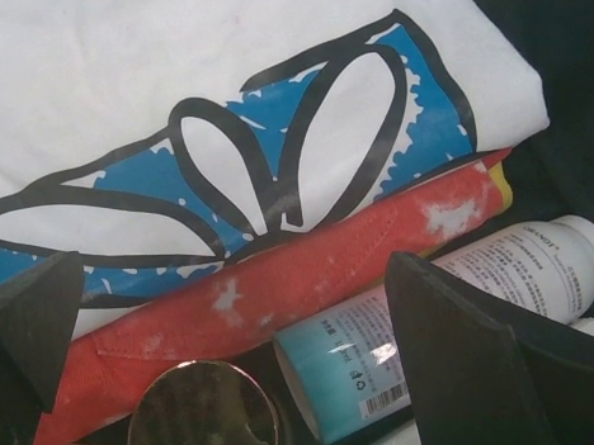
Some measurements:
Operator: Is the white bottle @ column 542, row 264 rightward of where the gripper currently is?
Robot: Yes.
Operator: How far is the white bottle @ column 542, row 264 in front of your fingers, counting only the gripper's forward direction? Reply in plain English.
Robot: Depth-wise, along the approach, the white bottle @ column 542, row 264 lies in front of the fingers by 30 mm.
